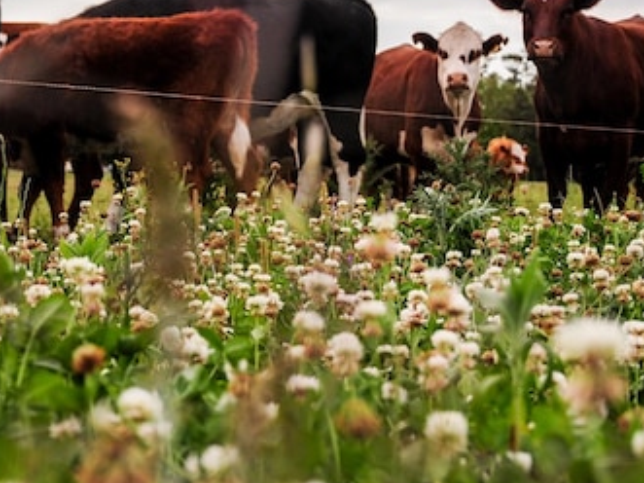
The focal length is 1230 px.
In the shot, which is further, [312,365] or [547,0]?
[547,0]

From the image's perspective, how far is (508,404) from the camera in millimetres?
2290

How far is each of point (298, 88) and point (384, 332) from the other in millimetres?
10577

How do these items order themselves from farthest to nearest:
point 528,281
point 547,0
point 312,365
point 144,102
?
point 547,0, point 144,102, point 312,365, point 528,281

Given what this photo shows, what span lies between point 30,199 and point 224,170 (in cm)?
208

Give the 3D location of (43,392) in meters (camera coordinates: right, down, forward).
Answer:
(-0.50, 0.27, 2.24)

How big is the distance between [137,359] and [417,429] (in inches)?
34.4

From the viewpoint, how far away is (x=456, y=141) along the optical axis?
28.9 ft

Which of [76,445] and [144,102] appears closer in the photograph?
[76,445]

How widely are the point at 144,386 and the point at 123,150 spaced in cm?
689

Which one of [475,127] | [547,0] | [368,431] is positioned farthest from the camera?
[475,127]

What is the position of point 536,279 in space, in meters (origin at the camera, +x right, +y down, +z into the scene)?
(0.41, 0.07, 2.34)

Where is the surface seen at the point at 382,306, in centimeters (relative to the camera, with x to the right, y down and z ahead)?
(13, 14, 257)

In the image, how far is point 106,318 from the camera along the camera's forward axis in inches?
118

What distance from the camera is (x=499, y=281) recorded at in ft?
13.6

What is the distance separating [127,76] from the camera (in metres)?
9.00

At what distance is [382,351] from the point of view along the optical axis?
3.12 metres

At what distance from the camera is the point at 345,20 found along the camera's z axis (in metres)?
14.0

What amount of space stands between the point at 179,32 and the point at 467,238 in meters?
3.06

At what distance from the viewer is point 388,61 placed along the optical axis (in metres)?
18.0

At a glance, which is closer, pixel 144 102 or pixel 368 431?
pixel 368 431

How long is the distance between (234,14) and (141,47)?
2.40ft

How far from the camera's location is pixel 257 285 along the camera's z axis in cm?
397
